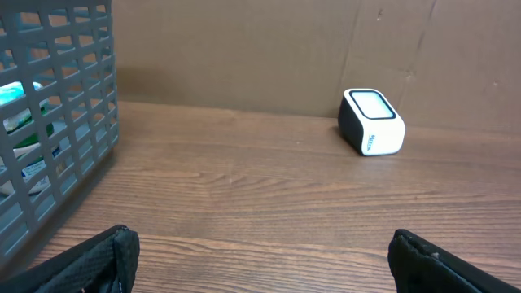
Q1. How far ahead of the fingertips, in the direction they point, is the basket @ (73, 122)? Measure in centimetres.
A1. 18.7 centimetres forward.

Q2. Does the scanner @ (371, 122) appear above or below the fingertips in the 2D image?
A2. The scanner @ (371, 122) appears above the fingertips in the 2D image.

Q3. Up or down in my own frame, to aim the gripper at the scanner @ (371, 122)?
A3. Go down.

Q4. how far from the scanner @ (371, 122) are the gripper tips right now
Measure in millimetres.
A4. It measures 424 millimetres.

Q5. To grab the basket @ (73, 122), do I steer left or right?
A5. Should be left.

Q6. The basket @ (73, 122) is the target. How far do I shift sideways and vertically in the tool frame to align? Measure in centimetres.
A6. The gripper should go 19.7 centimetres left and 2.5 centimetres down.

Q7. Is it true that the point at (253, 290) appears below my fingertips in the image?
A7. Yes.

